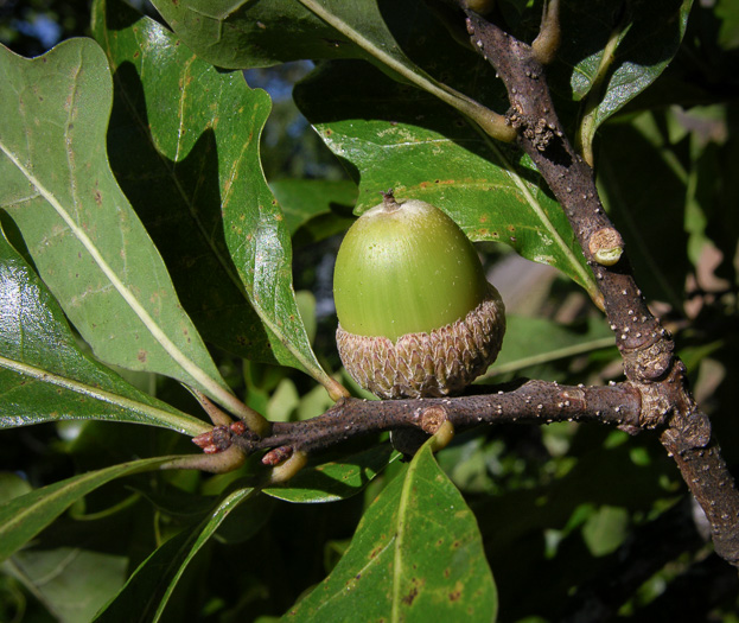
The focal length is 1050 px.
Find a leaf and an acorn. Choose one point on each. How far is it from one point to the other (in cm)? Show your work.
Leaf: pixel (437, 164), depth ≈ 12.1 cm
Acorn: pixel (414, 303), depth ≈ 11.1 cm
Difference across the image ≈ 1.6 cm
Depth difference = 12.1 − 11.1 = 1.0 cm
Distance = √(difference across the image² + depth difference²) = √(1.6² + 1.0²) = 1.9 cm
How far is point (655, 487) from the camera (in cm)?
14.7
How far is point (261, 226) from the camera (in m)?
0.117
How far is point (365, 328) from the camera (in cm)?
11.3
